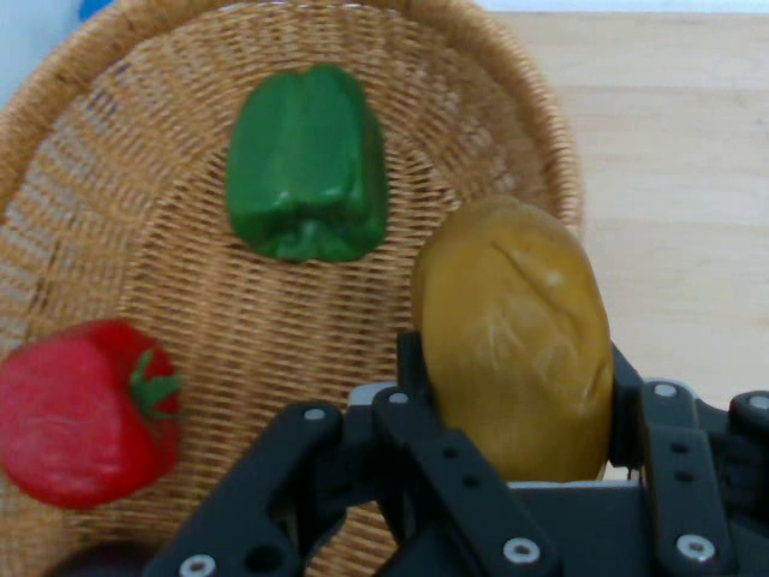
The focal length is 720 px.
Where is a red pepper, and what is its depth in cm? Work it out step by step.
Pixel: (83, 408)
Edges: (89, 322), (89, 509)
Span in the image = 509 - 322 = 187 px
Physical span: about 7.5 cm
Distance from the camera = focal length * physical span / span in the image = 720 * 7.5 / 187 = 28.9 cm
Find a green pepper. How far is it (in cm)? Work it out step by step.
Pixel: (308, 162)
Edges: (306, 70), (306, 261)
Span in the image = 261 - 70 = 191 px
Physical span: about 8.5 cm
Distance from the camera = focal length * physical span / span in the image = 720 * 8.5 / 191 = 32.0 cm
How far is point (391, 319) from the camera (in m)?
0.34
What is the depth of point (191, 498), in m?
0.32
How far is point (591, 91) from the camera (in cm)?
37.3
